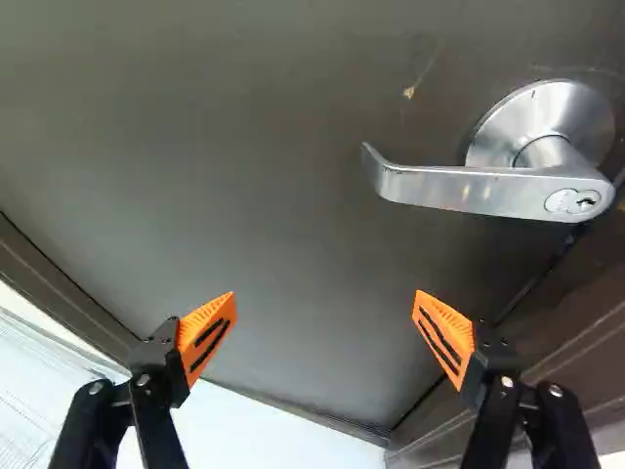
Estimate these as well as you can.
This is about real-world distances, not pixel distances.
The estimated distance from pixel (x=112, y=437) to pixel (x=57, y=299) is 30.2 inches.
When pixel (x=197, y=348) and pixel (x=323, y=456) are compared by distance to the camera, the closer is pixel (x=197, y=348).
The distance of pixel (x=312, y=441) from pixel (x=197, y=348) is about 38.7 inches.
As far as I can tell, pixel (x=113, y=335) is 28.7 inches from the camera.
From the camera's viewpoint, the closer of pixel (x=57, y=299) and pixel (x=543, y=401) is pixel (x=543, y=401).
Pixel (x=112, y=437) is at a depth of 3.8 inches.
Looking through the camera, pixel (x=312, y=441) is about 33.4 inches away.
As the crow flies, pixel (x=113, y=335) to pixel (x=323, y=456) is 32.6 inches.
